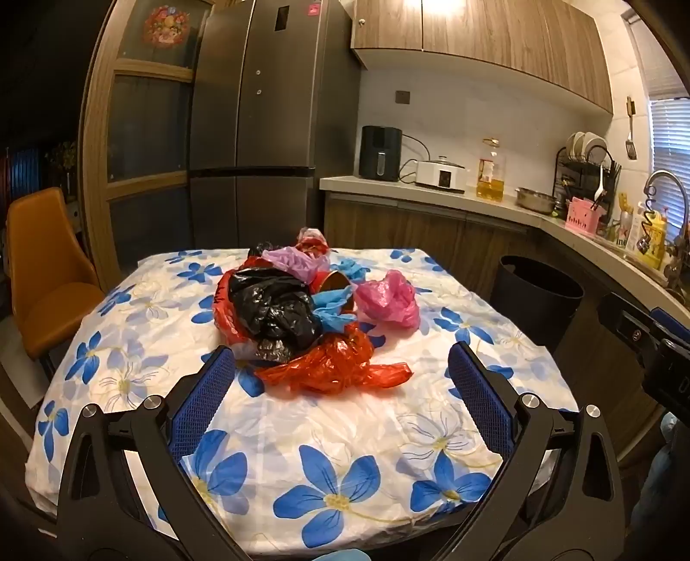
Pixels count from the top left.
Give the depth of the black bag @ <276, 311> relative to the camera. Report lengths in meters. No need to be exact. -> 0.26 m
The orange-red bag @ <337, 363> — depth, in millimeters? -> 254 mm
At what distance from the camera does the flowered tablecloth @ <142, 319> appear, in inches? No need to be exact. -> 12 in
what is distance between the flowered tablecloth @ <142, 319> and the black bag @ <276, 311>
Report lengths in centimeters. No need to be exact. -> 24 cm
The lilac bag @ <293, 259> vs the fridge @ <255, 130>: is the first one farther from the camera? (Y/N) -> N
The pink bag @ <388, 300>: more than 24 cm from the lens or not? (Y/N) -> Y
